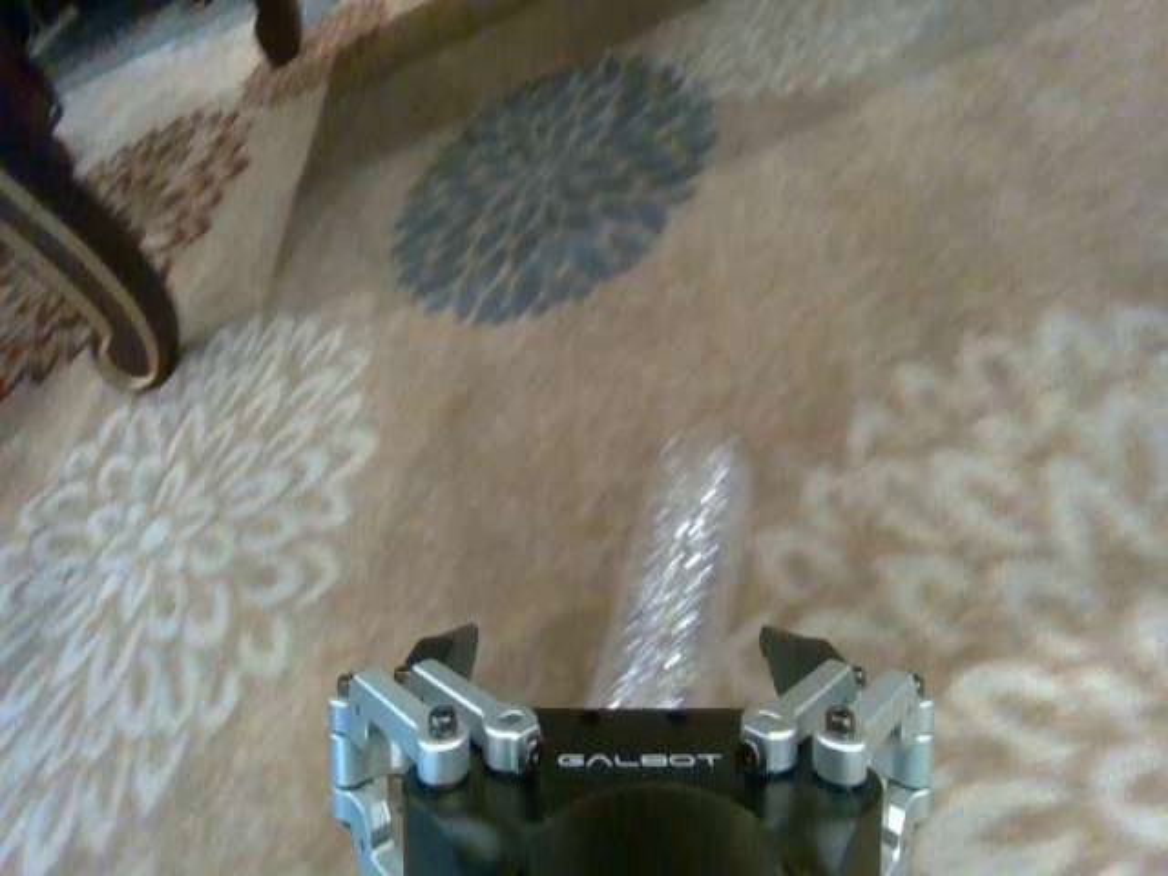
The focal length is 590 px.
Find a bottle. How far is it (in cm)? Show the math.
Position in the image: (674, 557)
Edges: (628, 561), (736, 590)
Span in the image = √((736 − 628)² + (590 − 561)²) = 112 px
Real span ≈ 7.0 cm
Depth = focal length × real span / span in the image = 590 × 7.0 / 112 = 36.9 cm
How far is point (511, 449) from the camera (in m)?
0.466
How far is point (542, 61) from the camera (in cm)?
78.4
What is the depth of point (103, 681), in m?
0.479
